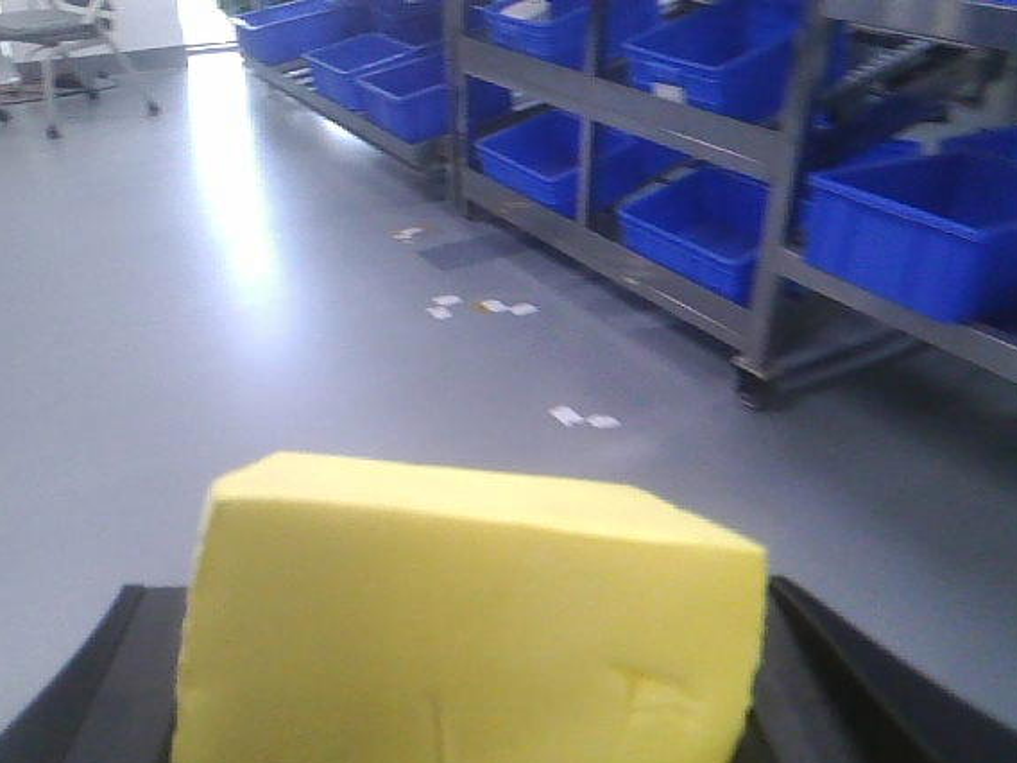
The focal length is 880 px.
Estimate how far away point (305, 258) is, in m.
2.790
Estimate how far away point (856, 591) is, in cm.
152.2
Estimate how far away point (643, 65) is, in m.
2.086
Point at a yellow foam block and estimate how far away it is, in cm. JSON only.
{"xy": [452, 663], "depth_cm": 8.9}
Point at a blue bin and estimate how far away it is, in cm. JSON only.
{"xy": [922, 231], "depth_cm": 149.2}
